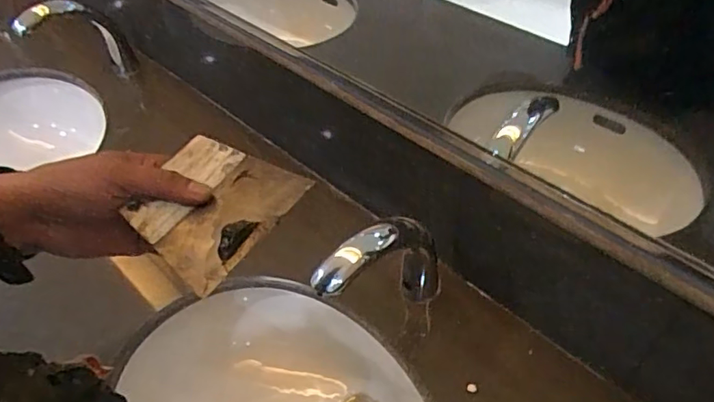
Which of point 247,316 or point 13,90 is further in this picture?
point 13,90

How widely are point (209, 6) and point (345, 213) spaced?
377 mm

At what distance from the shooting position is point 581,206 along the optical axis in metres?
0.502

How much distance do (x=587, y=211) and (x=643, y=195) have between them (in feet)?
1.567

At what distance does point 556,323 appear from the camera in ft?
2.097

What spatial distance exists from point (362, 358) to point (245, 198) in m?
0.493

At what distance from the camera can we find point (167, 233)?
37.5 cm

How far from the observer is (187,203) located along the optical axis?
0.385 m

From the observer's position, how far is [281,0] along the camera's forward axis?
1.489 m

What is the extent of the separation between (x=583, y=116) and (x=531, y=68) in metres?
0.148

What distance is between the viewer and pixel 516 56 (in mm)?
1106

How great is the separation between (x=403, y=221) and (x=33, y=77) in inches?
37.97

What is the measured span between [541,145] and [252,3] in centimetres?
93.3

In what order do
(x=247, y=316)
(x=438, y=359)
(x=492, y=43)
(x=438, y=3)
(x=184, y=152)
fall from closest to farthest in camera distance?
1. (x=184, y=152)
2. (x=438, y=359)
3. (x=247, y=316)
4. (x=492, y=43)
5. (x=438, y=3)

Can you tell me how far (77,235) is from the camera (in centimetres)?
38.8

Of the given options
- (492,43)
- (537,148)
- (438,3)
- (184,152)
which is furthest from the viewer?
(438,3)

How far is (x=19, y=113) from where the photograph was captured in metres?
1.198

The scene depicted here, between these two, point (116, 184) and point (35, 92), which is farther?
point (35, 92)

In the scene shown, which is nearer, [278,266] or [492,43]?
[278,266]

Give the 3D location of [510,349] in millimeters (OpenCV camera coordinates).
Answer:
(191, 185, 653)

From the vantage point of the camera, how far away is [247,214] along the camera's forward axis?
1.251 feet

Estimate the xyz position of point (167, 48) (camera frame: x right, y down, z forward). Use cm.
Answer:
(-44.1, -35.5, 129.3)

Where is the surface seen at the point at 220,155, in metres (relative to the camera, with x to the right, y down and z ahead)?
(-0.102, -0.034, 0.412)
